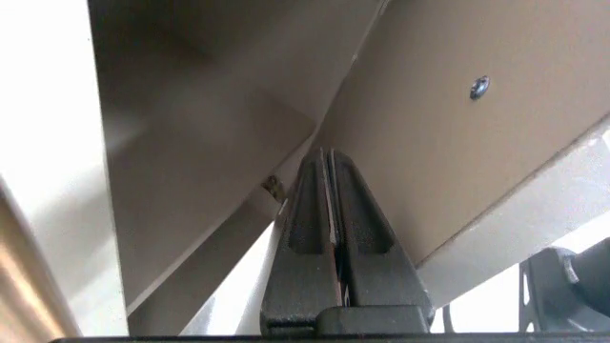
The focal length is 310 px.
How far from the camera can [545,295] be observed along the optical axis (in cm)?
37.3

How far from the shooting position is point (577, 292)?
357 mm

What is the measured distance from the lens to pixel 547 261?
1.305ft

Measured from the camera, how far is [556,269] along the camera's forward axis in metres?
0.385

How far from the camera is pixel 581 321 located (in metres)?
0.346

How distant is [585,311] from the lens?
1.133ft

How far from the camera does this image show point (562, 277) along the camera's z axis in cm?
37.4
